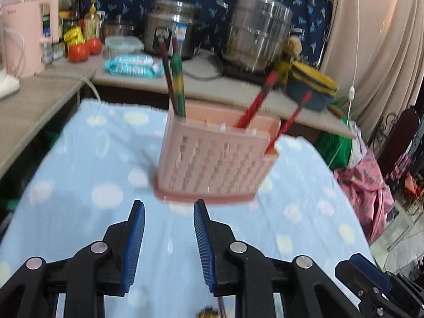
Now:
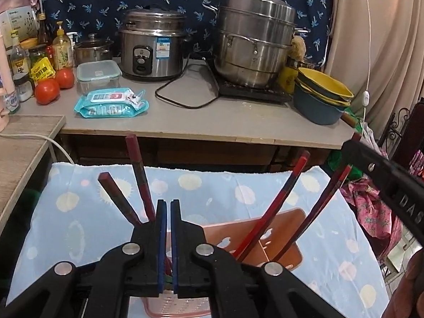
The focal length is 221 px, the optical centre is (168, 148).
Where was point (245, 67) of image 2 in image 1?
[246, 54]
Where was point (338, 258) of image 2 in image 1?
[316, 197]
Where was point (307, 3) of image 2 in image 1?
[308, 11]
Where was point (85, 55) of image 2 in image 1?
[111, 32]
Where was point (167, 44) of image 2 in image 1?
[184, 29]
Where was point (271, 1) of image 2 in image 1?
[273, 4]
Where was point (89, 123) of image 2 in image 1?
[115, 77]
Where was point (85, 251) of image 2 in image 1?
[109, 151]
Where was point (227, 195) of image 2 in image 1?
hidden
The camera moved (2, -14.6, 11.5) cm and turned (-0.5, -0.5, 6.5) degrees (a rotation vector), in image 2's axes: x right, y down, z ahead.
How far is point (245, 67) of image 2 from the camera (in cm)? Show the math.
Same point in image 1: (246, 54)
Lens distortion: too large to triangulate
Estimated depth ≈ 66.6 cm
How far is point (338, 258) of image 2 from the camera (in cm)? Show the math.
Same point in image 1: (316, 197)
Lens distortion: too large to triangulate
Estimated depth ≈ 29.4 cm
